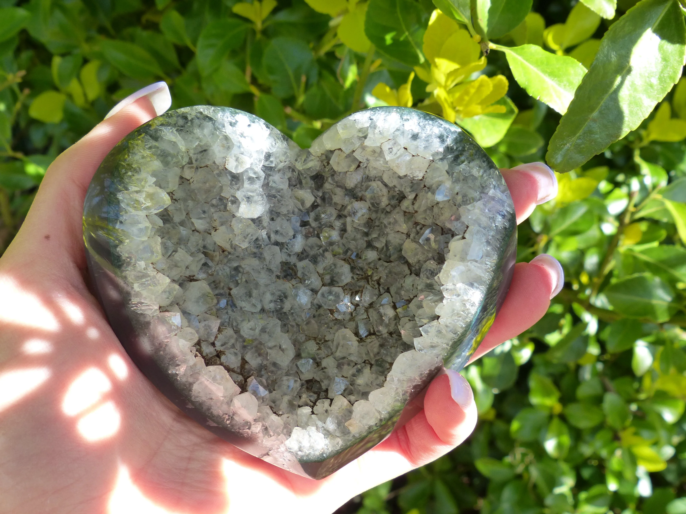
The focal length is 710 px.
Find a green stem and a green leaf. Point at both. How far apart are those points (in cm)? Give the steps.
Green stem: pixel (613, 246), depth ≈ 28.6 cm
Green leaf: pixel (545, 74), depth ≈ 20.2 cm
Offset in the image plane ≈ 7.0 cm
Depth offset = 28.6 - 20.2 = 8.4 cm
Distance = √(offset in the image plane² + depth offset²) = √(7.0² + 8.4²) = 10.9 cm
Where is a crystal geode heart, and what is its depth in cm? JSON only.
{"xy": [300, 271], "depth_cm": 23.2}
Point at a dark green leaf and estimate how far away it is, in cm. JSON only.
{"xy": [642, 297], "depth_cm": 26.4}
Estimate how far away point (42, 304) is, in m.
0.215
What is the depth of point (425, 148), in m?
0.213
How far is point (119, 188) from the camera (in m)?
0.210
